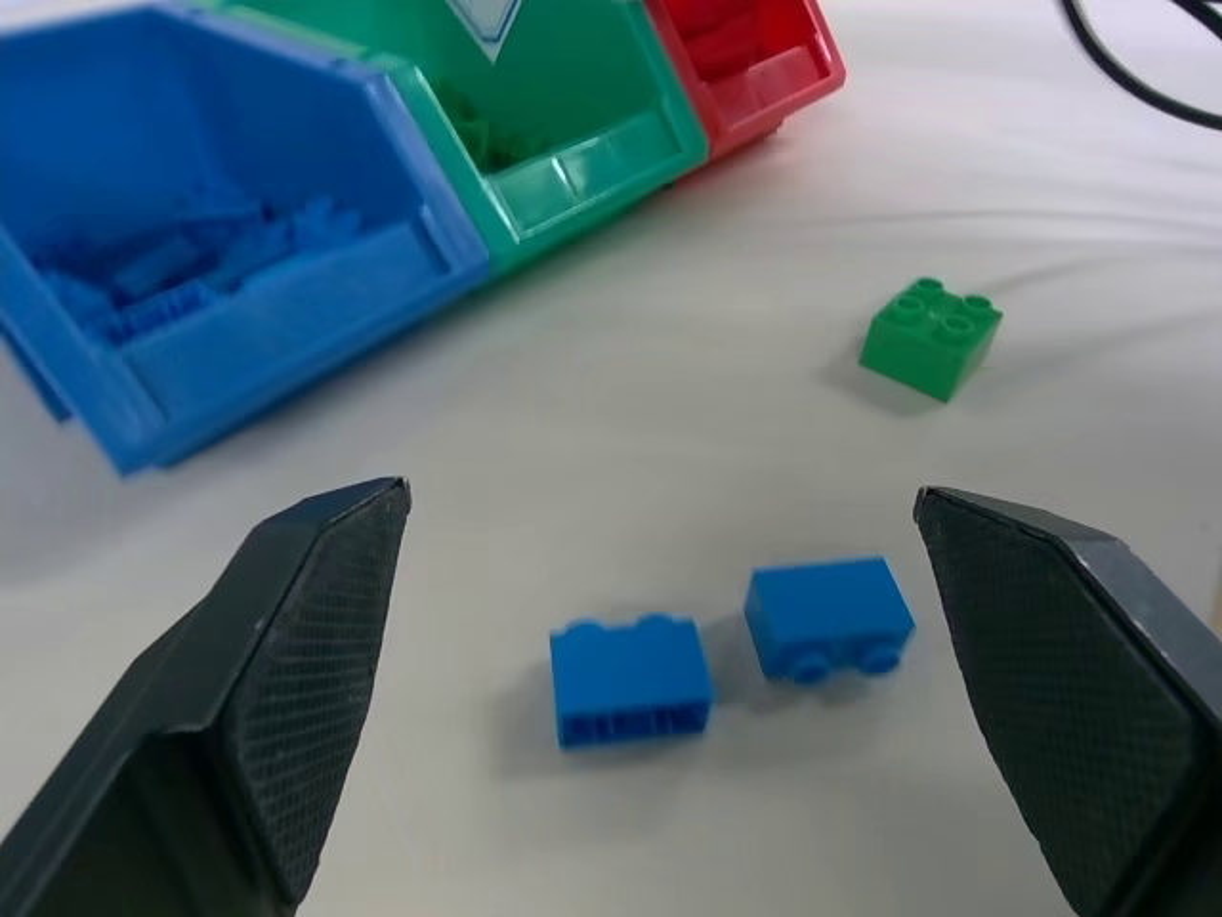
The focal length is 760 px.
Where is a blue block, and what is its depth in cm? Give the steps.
Position in the image: (631, 682)
Opposite edges: (554, 688), (707, 670)
Size in the image = sqrt((707 - 554)^2 + (688 - 670)^2) = 154 px
True size ≈ 3.1 cm
Depth = focal length * true size / size in the image = 760 * 3.1 / 154 = 15.3 cm
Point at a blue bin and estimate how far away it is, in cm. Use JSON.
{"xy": [231, 211], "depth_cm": 29.7}
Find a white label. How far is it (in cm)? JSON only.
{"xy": [489, 37], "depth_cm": 33.2}
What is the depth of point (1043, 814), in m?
0.074
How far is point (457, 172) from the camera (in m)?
0.234
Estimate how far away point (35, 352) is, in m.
0.175
